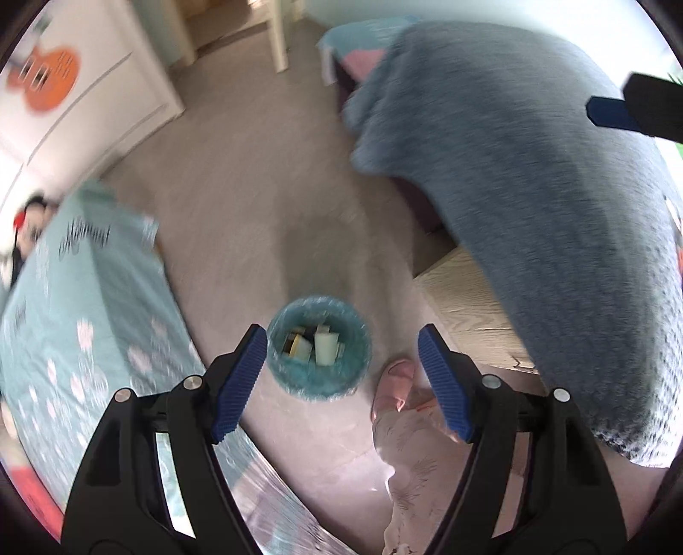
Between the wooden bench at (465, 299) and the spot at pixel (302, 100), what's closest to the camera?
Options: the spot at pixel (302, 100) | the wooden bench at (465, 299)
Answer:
the wooden bench at (465, 299)
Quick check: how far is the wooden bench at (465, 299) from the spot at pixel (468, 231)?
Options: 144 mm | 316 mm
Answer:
316 mm
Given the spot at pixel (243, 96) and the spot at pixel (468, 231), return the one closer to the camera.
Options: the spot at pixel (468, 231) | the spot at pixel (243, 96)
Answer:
the spot at pixel (468, 231)
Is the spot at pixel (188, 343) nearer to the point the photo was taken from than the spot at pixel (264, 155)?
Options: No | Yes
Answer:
Yes
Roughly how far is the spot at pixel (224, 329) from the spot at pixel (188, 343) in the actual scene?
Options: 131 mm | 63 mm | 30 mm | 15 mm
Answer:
131 mm
